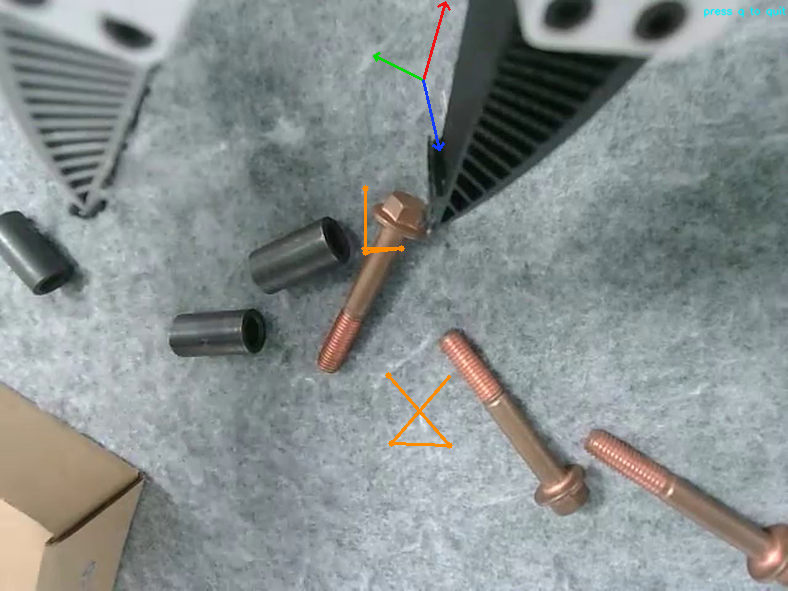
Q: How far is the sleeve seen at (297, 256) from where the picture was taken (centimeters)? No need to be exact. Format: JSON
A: {"result_cm": 20}
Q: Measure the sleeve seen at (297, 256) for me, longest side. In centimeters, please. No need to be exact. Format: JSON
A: {"result_cm": 4}
